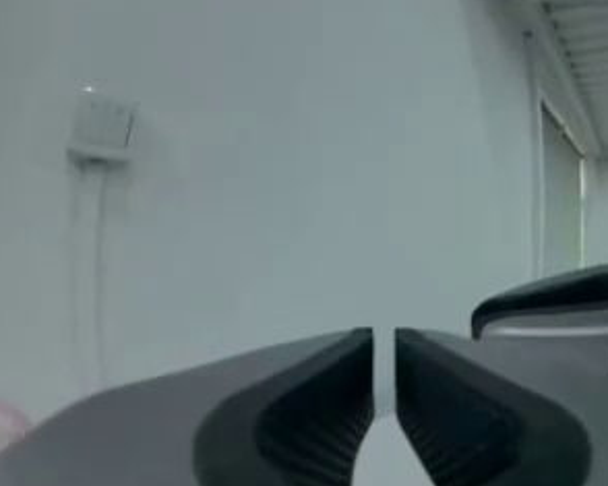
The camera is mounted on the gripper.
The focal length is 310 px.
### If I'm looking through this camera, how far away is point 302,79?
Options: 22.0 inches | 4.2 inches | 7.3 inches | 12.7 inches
22.0 inches

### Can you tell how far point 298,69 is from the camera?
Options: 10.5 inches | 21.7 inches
21.7 inches

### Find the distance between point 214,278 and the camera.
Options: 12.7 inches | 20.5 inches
20.5 inches

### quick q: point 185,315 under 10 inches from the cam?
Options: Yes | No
No

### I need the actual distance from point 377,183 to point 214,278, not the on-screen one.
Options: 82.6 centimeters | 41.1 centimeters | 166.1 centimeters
41.1 centimeters

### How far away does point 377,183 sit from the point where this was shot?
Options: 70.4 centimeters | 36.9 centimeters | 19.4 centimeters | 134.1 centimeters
70.4 centimeters

